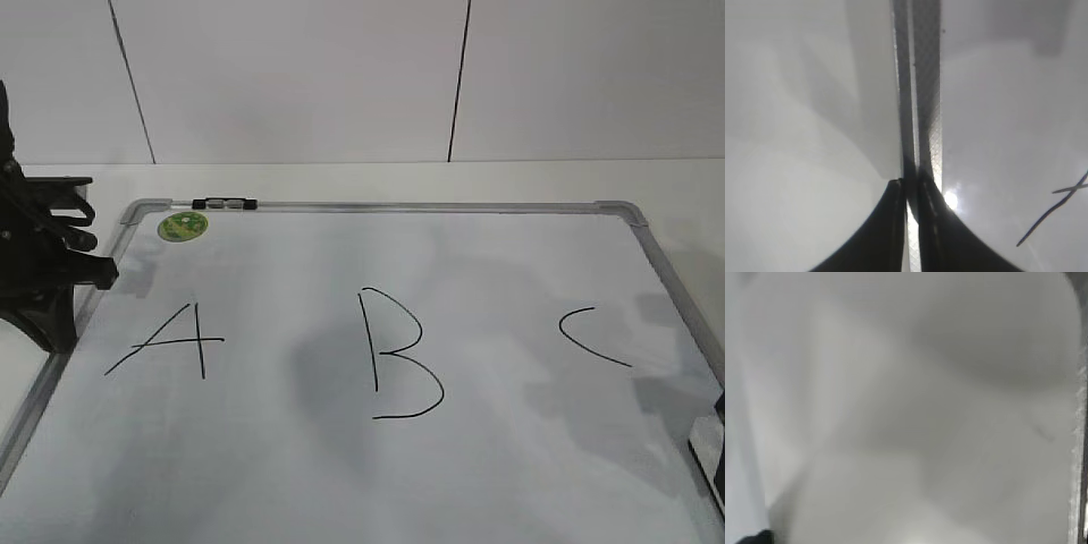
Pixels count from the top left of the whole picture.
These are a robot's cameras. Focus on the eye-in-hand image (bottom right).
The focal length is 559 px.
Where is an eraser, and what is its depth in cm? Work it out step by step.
Position in the image: (917, 461)
Opposite edges: (768, 493), (1072, 493)
Size in pixels = 1072 - 768 = 304 px
Real size ≈ 6.1 cm
Depth = focal length · real size / size in pixels = 559 · 6.1 / 304 = 11.2 cm
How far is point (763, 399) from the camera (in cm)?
10.5
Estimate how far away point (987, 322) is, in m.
0.10
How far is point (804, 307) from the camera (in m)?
0.10
